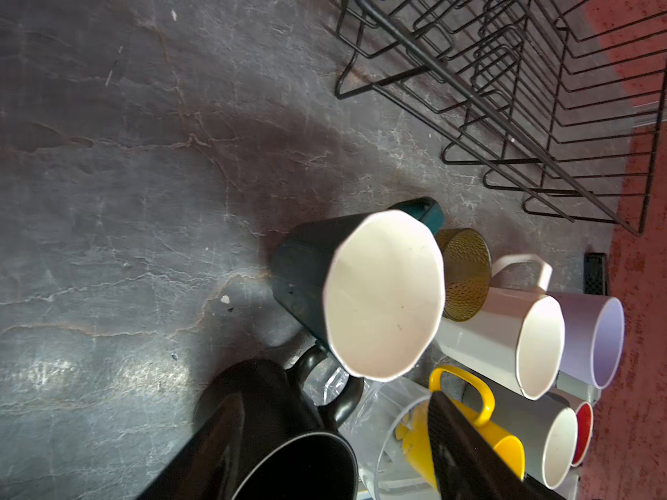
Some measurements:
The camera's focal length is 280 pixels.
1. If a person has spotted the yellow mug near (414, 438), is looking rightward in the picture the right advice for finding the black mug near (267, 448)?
no
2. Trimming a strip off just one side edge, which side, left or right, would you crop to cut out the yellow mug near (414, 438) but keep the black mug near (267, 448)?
right
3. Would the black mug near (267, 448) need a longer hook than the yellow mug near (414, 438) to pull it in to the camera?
no
